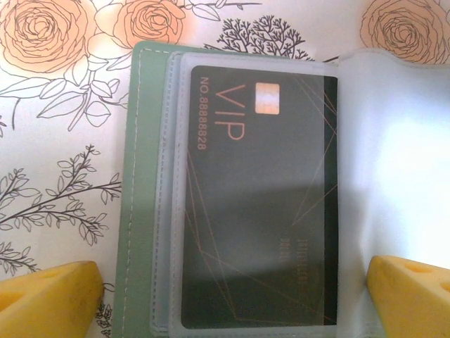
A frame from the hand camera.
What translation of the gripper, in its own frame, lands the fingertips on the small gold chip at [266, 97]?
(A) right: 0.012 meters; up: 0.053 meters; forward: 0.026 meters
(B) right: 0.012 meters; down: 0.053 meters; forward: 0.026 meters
A

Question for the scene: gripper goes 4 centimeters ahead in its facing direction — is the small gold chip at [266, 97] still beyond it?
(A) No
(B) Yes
A

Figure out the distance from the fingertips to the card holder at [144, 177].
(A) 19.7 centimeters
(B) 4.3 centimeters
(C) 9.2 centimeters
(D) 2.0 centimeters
B

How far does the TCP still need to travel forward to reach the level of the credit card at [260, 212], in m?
0.005 meters

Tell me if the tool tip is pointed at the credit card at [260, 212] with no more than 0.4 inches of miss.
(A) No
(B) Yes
A

